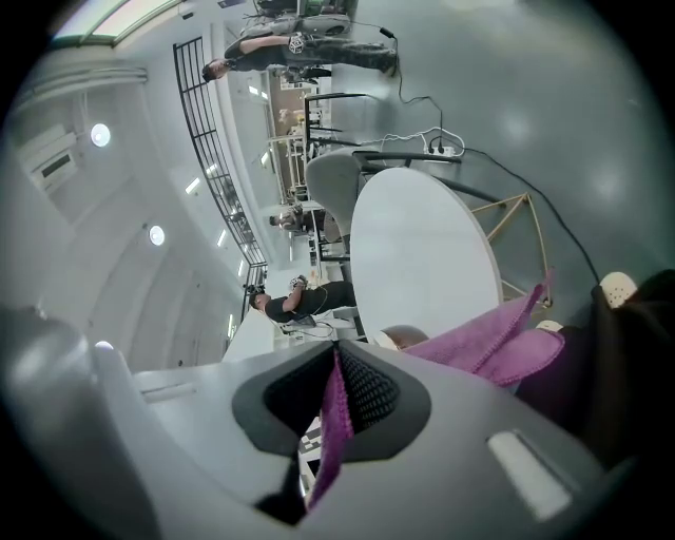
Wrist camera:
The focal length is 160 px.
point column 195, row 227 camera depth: 357.8 cm.
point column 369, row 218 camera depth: 36.7 cm.
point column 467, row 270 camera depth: 14.6 cm.
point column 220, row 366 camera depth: 6.1 cm.
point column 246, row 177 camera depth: 331.1 cm.
